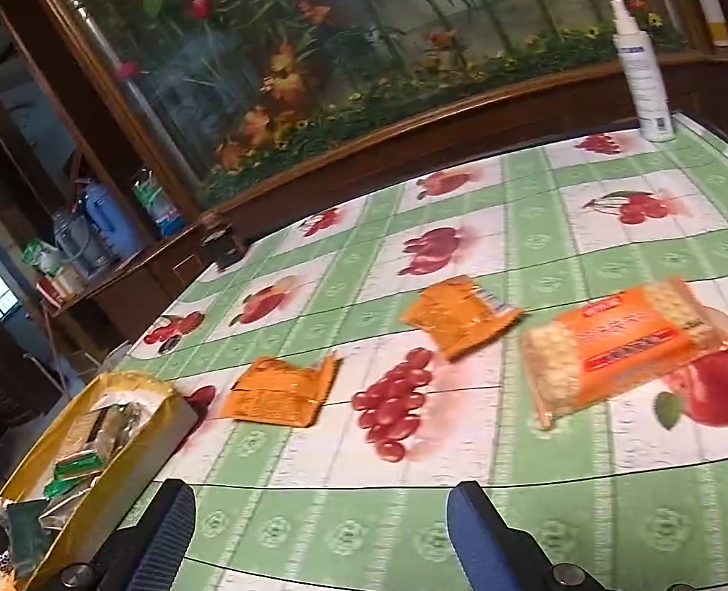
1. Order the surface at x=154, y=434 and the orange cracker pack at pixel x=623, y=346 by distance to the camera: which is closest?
orange cracker pack at pixel x=623, y=346
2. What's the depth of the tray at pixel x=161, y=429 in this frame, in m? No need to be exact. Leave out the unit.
0.32
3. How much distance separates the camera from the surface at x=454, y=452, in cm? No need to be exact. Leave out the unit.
22
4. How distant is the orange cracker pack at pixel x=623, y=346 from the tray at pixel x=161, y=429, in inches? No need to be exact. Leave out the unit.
13
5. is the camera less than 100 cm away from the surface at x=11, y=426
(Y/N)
N
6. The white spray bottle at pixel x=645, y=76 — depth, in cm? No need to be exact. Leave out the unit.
38
